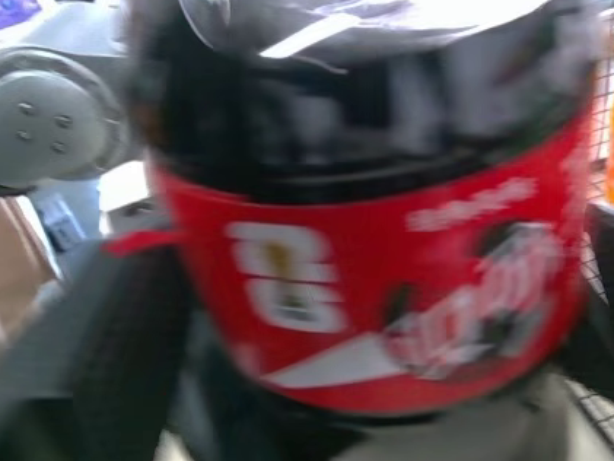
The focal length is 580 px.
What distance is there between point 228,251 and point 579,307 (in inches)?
1.91

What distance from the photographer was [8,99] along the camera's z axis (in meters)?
0.20

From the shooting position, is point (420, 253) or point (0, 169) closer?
point (420, 253)

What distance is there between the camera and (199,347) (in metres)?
0.08

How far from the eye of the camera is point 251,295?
0.07 meters

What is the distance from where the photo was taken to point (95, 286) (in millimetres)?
68

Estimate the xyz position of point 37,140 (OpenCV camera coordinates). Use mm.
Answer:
(-97, -33, 211)

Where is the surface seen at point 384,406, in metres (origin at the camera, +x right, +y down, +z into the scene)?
(0.009, 0.021, 0.070)

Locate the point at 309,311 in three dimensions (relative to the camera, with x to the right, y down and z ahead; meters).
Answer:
(0.000, 0.009, 0.064)

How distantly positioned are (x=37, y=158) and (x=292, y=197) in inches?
7.37

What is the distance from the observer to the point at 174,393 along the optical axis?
7.7 cm

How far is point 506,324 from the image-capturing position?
6.7cm

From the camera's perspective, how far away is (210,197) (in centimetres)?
6.2

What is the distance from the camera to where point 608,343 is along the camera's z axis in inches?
3.08

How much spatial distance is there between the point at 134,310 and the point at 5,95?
6.63 inches

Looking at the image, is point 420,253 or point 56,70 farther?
point 56,70

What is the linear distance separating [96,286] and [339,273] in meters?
0.03

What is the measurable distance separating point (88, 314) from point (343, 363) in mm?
28

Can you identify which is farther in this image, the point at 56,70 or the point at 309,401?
the point at 56,70

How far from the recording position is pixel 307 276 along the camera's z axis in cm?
6.2
